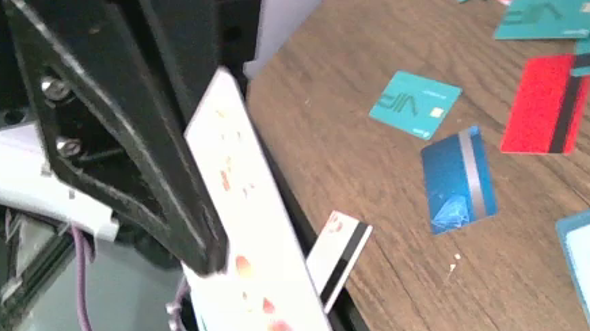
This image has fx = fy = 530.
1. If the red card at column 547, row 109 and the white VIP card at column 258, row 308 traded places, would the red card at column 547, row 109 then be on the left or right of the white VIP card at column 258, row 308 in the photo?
left
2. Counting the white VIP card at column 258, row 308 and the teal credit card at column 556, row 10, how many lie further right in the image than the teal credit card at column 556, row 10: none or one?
none
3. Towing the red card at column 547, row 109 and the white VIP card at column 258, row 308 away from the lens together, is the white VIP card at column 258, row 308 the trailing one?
yes
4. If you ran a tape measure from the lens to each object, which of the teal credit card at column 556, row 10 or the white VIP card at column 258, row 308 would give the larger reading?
the teal credit card
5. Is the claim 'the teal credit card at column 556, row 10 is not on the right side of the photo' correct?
no
